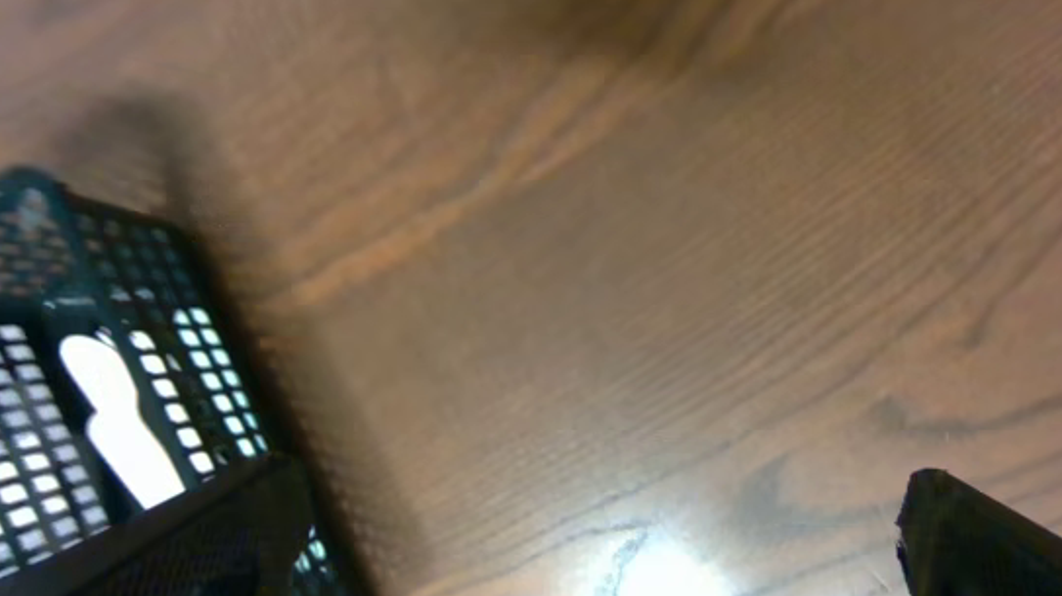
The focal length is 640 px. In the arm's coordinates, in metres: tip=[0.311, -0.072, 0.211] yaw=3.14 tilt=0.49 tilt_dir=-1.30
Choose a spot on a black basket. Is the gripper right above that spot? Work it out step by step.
Black basket: at (88, 268)
Spot straight below the gripper: (666, 370)
Error right in the picture: about -0.243 m
Error up in the picture: about 0.046 m
Picture right, in the arm's axes = (cos(yaw), sin(yaw)) = (cos(3.14), sin(3.14)) = (-1.000, 0.002)
Picture up, in the arm's axes = (-sin(yaw), cos(yaw)) = (-0.002, -1.000)
Move = error right * picture right + error up * picture up = -0.243 * (-1.000, 0.002) + 0.046 * (-0.002, -1.000) = (0.243, -0.046) m
New position = tip + move = (0.311, -0.072) + (0.243, -0.046) = (0.554, -0.118) m
Distance to move = sqrt(0.243^2 + (-0.046)^2) = 0.247 m
Lined up (within 0.02 m)? 0.247 >= 0.02, so no
